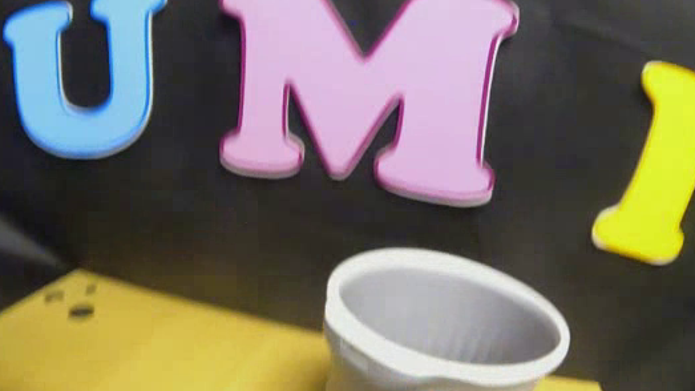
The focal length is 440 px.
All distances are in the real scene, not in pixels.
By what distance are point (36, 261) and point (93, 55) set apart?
1.361ft

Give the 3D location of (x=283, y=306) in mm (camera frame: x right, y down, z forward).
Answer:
(-93, 187, 607)

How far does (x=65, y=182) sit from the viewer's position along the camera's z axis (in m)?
0.568

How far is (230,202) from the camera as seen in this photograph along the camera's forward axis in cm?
55.1

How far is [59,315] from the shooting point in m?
0.600

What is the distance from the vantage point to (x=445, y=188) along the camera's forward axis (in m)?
0.492

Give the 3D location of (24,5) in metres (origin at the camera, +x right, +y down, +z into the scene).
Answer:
(-0.460, -0.376, 0.461)

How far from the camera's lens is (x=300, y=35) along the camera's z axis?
0.450m

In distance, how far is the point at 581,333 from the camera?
53.4 cm

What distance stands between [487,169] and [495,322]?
7.54 inches

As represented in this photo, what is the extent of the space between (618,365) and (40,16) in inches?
42.39

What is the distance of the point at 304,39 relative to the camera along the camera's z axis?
45.2 centimetres

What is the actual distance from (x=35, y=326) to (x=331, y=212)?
55.8 cm

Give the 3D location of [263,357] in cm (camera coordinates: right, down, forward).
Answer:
(-12.3, 27.8, 59.4)

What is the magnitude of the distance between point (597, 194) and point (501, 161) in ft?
0.438

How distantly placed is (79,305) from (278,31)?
24.98 inches

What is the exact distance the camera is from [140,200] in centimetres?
57.0

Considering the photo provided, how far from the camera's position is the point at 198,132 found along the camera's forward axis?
520 mm

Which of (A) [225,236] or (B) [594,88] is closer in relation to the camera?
(B) [594,88]
